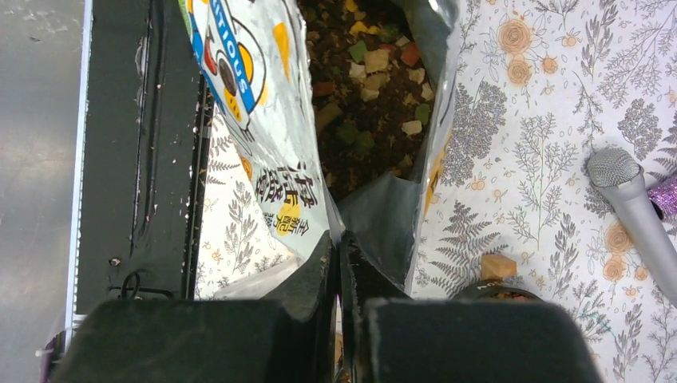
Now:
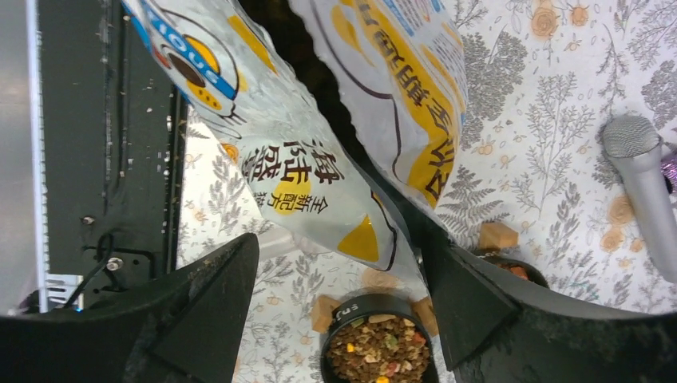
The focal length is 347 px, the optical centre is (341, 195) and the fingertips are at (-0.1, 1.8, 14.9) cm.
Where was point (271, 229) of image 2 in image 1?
[282, 266]
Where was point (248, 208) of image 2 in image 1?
[260, 247]
